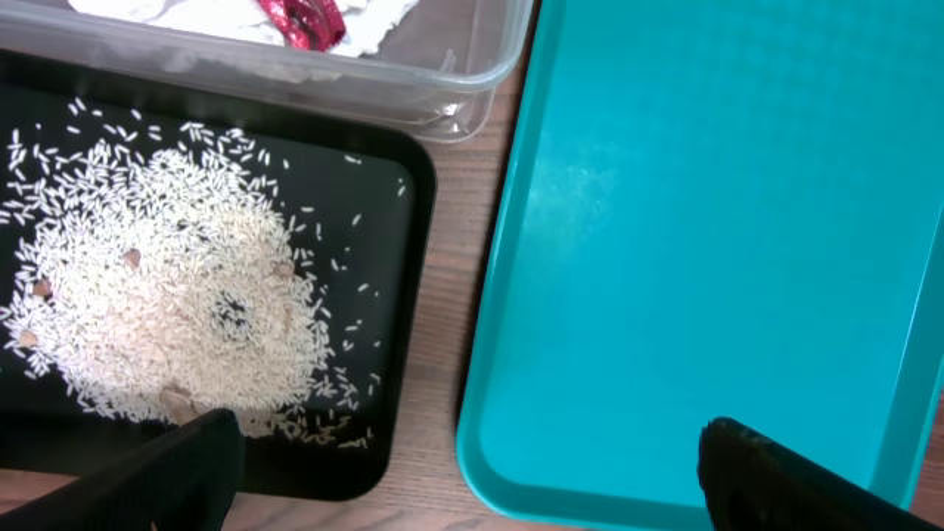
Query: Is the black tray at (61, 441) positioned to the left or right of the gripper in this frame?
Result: My answer: left.
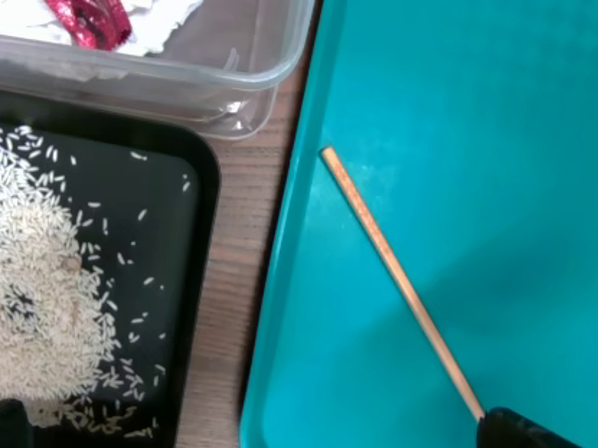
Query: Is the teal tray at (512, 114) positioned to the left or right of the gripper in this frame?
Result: My answer: right.
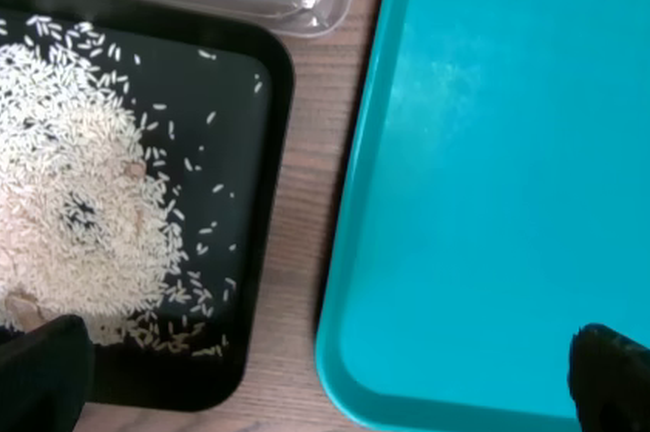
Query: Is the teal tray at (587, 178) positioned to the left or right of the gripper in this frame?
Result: My answer: right.
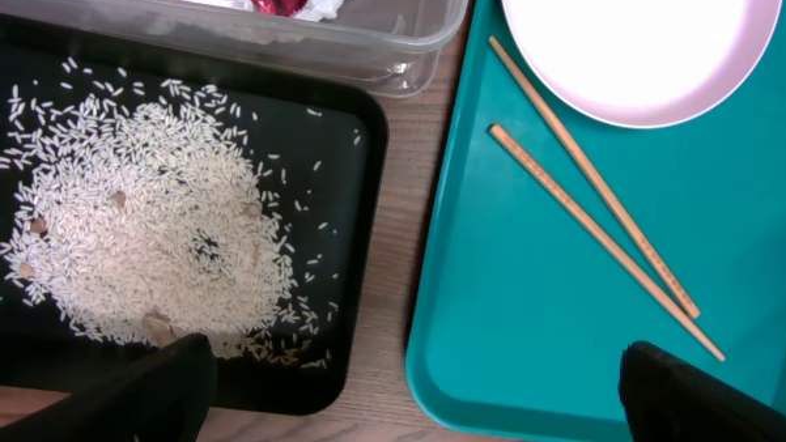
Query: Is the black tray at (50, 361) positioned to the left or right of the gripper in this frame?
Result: My answer: left.
